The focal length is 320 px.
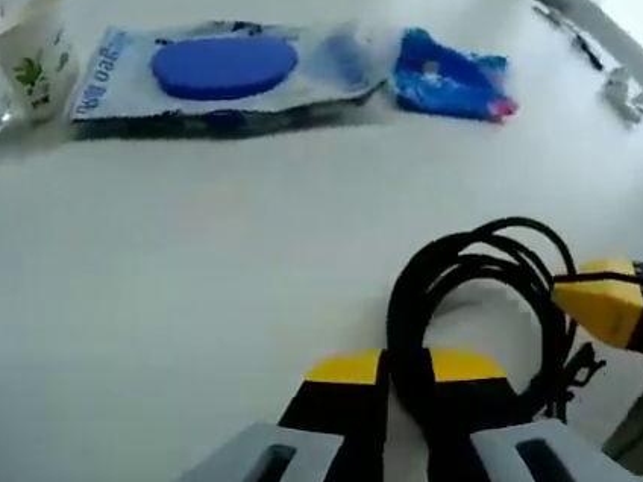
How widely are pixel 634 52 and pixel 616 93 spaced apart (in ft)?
5.378

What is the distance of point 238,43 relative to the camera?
207mm

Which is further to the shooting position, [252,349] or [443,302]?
[443,302]

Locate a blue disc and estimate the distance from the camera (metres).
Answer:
(226,67), 0.190 metres

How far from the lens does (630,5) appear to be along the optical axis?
34.35 inches

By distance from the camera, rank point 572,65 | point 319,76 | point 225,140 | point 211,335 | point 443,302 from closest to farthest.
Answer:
1. point 211,335
2. point 443,302
3. point 225,140
4. point 319,76
5. point 572,65

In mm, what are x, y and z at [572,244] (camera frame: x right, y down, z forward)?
(190, 7, 193)

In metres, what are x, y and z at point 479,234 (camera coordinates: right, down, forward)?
(0.074, -0.002, 0.138)

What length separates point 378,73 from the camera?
0.623ft

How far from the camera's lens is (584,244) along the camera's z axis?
0.195 m

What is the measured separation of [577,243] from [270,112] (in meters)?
0.244

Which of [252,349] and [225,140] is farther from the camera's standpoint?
[225,140]

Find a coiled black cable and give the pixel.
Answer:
[460, 288]

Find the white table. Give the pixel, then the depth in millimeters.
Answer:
(181, 264), 141 millimeters

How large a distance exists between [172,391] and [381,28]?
0.357 metres

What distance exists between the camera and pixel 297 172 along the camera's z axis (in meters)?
0.176

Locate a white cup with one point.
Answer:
[35, 65]

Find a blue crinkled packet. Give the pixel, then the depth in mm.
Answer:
(449, 82), 241 mm

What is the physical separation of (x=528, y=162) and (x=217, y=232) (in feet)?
0.807

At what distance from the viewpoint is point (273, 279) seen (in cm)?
14.7

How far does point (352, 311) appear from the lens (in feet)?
0.479

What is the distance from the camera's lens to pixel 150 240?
5.63 inches
